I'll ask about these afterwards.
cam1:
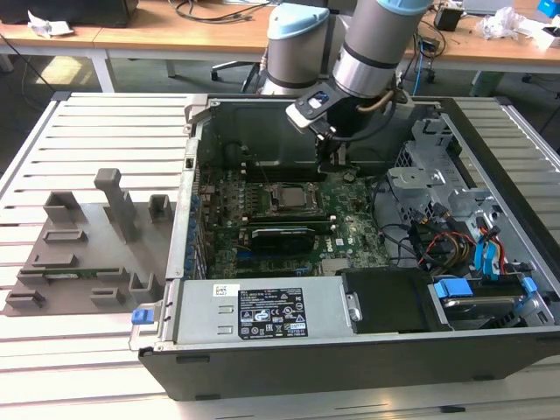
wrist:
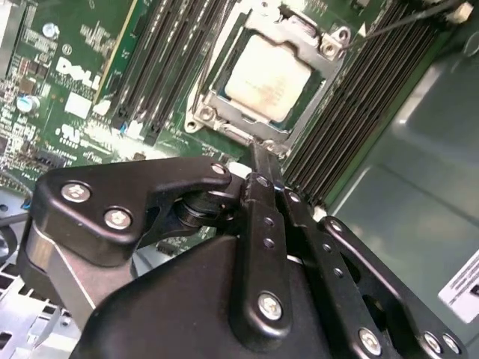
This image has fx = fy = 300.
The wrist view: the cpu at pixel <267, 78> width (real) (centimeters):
4.3
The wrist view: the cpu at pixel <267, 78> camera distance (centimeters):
18.2
